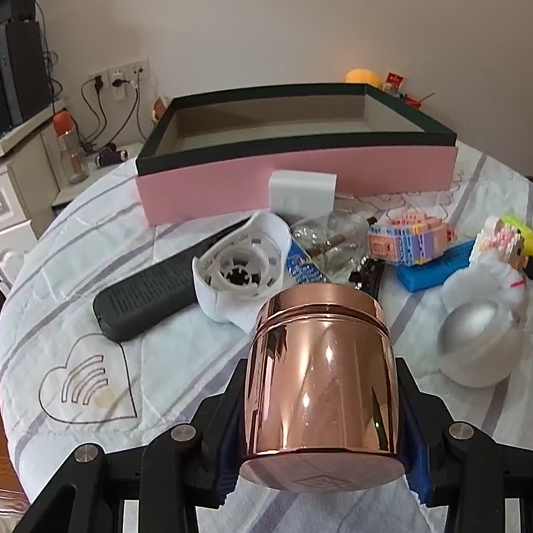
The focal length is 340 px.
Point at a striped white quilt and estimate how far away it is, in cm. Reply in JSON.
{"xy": [68, 270], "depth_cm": 21.0}
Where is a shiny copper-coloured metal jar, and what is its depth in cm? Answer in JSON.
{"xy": [323, 375], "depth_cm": 8.3}
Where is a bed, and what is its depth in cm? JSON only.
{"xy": [518, 430], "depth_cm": 13.2}
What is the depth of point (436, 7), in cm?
107.8
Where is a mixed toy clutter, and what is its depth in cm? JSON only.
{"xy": [409, 243], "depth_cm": 19.8}
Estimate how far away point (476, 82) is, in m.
1.379
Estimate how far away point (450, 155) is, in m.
0.282
